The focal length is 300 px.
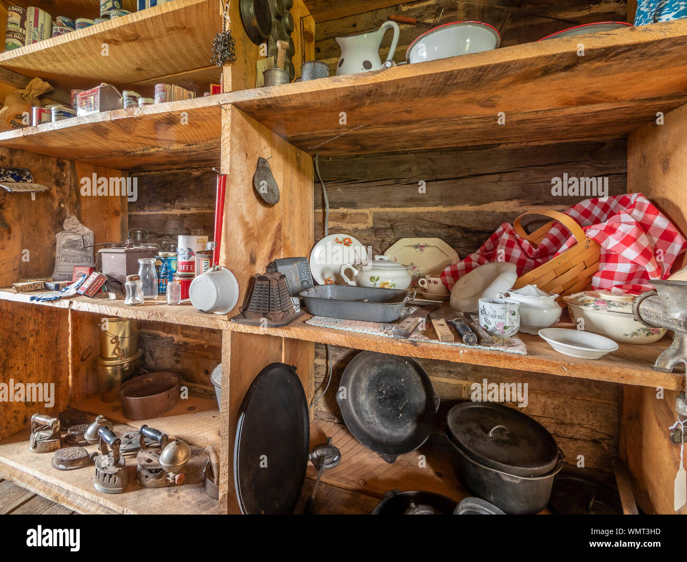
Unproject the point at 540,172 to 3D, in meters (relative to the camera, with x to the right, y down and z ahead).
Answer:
(0.66, -0.36, 0.98)

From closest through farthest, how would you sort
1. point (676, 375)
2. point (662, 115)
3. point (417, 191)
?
point (676, 375)
point (662, 115)
point (417, 191)

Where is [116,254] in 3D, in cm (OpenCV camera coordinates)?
(-91, -11, 119)

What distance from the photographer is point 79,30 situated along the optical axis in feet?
3.18

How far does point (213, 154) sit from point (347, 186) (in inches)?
22.7

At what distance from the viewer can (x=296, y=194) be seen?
1.13 m

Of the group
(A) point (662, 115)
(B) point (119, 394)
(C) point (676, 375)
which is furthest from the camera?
(B) point (119, 394)

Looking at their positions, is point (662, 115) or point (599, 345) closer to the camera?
point (599, 345)

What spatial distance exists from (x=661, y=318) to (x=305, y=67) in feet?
3.07

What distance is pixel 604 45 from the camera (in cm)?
53

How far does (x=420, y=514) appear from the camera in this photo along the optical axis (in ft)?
2.61

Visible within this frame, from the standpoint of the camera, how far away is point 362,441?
1159 mm

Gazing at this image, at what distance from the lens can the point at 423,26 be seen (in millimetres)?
1056

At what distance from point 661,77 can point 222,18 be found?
107 cm

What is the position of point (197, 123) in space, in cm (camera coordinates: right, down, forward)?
(-45, -49, 92)

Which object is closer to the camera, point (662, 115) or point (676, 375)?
point (676, 375)

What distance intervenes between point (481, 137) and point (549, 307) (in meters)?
0.61

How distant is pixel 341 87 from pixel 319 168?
1.93 ft

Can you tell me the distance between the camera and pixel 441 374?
115cm

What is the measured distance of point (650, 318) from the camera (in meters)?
0.55

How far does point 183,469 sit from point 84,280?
79 centimetres

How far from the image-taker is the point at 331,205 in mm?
1253

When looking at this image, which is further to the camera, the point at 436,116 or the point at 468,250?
the point at 468,250
